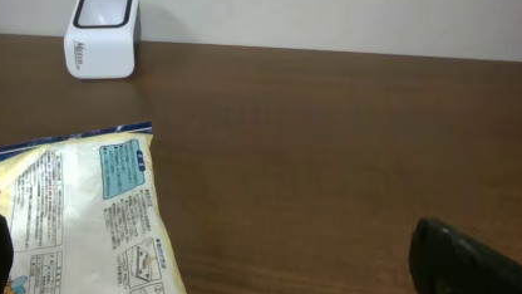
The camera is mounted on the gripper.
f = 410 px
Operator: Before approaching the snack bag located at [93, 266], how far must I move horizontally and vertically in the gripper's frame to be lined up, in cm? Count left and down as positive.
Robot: 7.3, 13.6
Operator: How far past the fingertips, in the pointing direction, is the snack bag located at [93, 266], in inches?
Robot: 4.4
